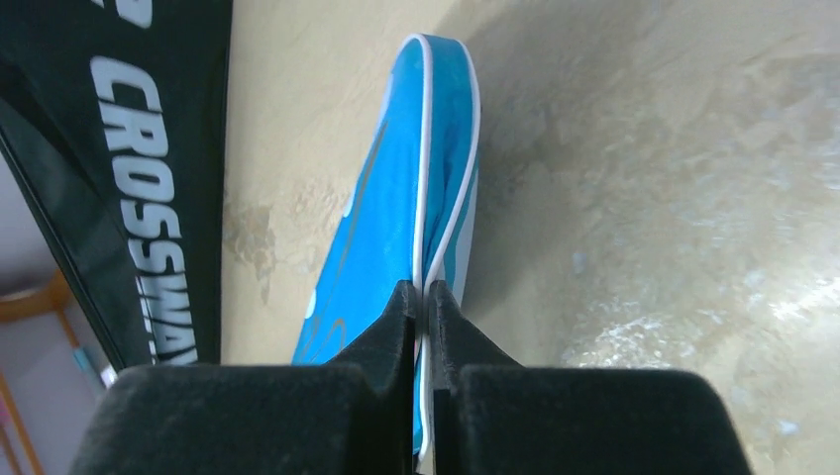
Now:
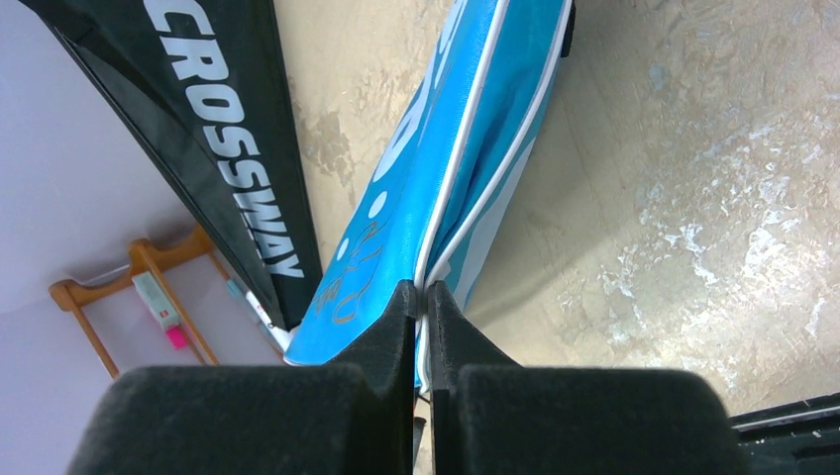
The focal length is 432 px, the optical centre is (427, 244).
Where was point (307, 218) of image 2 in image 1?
[209, 302]
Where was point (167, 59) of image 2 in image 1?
[101, 127]
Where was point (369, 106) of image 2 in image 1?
[307, 212]
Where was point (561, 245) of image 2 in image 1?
hidden
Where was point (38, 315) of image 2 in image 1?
out of view
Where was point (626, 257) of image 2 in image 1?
hidden
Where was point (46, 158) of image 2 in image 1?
out of view
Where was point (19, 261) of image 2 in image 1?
out of view
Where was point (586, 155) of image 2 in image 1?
[509, 305]
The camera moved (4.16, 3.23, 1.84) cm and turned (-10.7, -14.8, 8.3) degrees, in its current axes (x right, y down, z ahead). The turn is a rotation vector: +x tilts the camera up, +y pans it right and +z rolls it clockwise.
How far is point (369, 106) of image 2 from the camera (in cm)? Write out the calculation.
In image 1: (307, 212)
Lens distortion: small
With the camera's turn undone = (307, 212) rotated by (10.7, 14.8, -8.3) degrees = (411, 141)
Parallax in x = 411 - 369 = 42 px
Pixels from centre = 411 - 427 = -16 px
Depth = (focal length × move right - pixels from centre × move ahead) / parallax = (432 × 4.16 - (-16) × 1.84) / 42 = (1797.12 - (-29.44)) / 42 = 1826.56 / 42 = 43.5 cm
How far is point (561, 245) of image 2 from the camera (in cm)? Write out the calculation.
In image 1: hidden, so can't triangulate
Depth ≈ 34.0 cm
